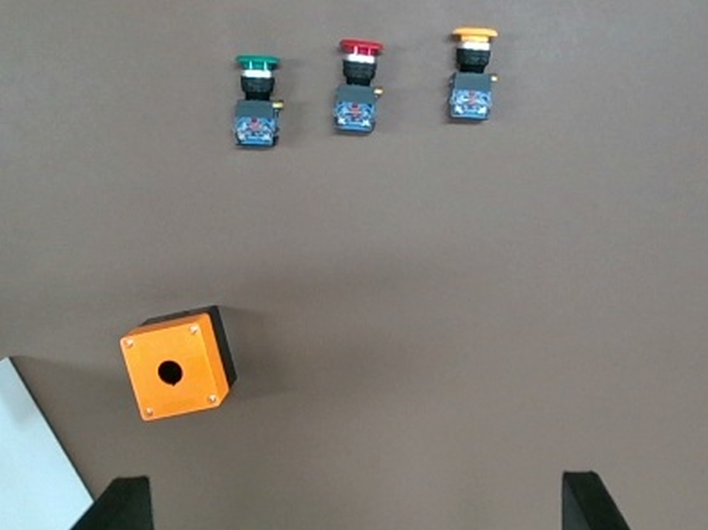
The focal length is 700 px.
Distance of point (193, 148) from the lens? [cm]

64.2 centimetres or so.

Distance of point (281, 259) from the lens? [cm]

65.6 centimetres or so.

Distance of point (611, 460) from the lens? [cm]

66.9 centimetres or so.

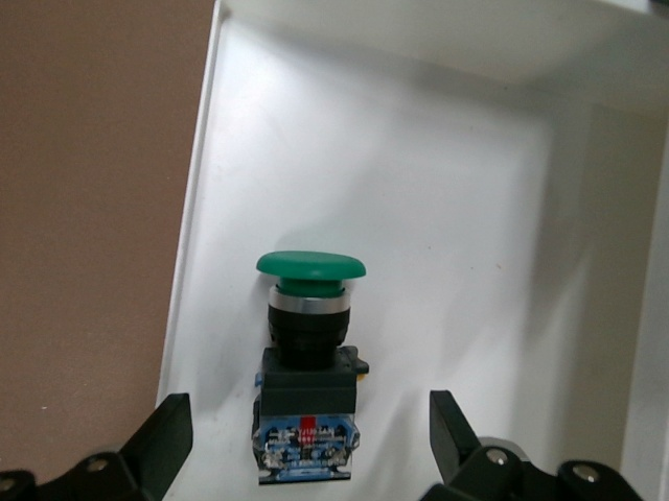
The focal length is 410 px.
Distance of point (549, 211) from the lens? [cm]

18.6 centimetres or so.

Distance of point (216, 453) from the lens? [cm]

16.6 centimetres or so.

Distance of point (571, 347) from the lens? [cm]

19.1 centimetres or so.

